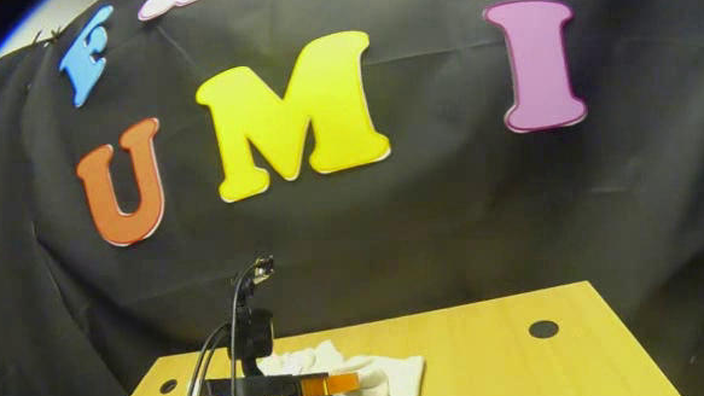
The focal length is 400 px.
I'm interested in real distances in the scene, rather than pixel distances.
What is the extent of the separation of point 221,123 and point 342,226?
0.36 m

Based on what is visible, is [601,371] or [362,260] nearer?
[601,371]

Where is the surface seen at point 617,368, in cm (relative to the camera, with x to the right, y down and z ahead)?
(37.0, 26.6, 40.2)

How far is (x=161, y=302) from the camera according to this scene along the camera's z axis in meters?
0.91

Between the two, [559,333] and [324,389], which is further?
[559,333]

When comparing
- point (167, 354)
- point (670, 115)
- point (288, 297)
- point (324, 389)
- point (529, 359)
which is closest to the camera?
point (324, 389)

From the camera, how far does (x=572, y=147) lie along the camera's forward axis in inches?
25.35

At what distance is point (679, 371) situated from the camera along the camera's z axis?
0.64 meters

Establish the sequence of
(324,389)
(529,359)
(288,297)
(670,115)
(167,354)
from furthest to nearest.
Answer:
(167,354), (288,297), (670,115), (529,359), (324,389)

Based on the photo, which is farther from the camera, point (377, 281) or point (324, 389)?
point (377, 281)

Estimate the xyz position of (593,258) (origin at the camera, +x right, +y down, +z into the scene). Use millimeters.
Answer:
(489, 125, 672)

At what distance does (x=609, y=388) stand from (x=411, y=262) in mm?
462

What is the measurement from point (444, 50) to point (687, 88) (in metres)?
0.49

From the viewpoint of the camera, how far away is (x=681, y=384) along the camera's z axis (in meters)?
0.62

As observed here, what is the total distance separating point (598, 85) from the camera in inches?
23.96

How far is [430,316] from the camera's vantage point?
0.74 meters

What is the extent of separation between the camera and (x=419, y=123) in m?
0.70

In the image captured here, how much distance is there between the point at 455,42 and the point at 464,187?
0.32 metres

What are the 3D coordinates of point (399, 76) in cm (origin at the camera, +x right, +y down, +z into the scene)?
(6.8, -25.7, 69.2)

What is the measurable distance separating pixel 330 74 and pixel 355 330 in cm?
58.2

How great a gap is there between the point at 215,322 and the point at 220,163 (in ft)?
1.40

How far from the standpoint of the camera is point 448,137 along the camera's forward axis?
2.276 feet

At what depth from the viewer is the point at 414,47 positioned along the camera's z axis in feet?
2.22
